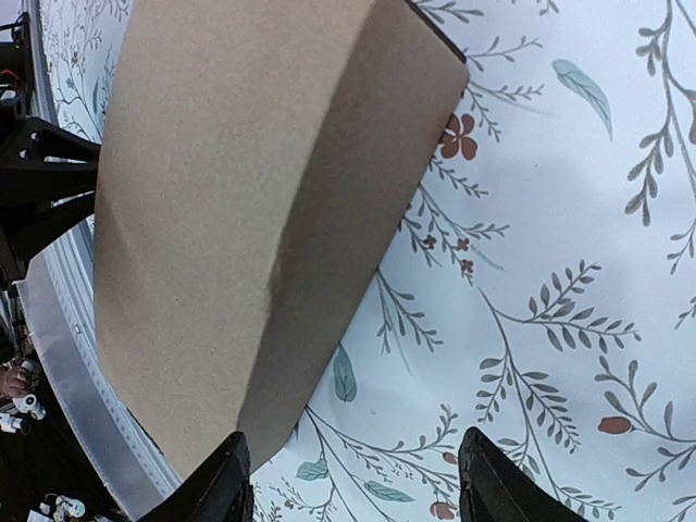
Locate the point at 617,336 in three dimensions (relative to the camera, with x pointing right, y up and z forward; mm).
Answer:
(75, -22, 85)

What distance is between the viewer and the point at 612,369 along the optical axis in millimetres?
86

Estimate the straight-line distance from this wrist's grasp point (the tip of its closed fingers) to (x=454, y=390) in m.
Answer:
0.04

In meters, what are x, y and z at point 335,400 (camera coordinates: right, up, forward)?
(-0.006, -0.057, 0.143)

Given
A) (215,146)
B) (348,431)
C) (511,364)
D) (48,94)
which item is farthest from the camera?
(48,94)

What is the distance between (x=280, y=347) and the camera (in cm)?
9.4

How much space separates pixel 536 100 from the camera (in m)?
0.08

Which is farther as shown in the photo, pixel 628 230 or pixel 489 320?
pixel 489 320

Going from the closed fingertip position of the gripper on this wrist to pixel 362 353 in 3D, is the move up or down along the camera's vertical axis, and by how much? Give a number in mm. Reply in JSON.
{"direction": "up", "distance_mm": 19}

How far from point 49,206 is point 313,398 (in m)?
0.17

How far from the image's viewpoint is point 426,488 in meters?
0.13

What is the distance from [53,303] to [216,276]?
44.2 cm

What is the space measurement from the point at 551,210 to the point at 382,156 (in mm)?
48

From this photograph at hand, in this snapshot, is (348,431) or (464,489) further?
(348,431)

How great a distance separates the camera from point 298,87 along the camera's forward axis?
0.06 metres

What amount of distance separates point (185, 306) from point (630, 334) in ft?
0.41

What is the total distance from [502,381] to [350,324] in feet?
0.18

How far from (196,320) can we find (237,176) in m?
0.04

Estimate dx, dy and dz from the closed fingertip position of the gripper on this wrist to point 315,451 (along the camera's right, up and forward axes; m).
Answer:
(-0.017, -0.037, 0.064)

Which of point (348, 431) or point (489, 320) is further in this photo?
point (348, 431)

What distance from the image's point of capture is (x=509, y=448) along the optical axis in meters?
0.11

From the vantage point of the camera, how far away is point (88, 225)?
245mm

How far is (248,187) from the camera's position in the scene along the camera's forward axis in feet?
0.24

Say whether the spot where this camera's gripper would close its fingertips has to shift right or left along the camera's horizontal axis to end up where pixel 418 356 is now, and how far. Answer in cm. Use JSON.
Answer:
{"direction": "right", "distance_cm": 2.1}

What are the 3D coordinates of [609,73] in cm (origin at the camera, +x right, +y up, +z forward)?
(6.7, 4.8, 7.2)

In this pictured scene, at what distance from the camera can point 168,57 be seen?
7.7cm

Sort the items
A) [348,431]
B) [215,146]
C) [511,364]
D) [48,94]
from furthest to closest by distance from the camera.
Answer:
1. [48,94]
2. [348,431]
3. [511,364]
4. [215,146]
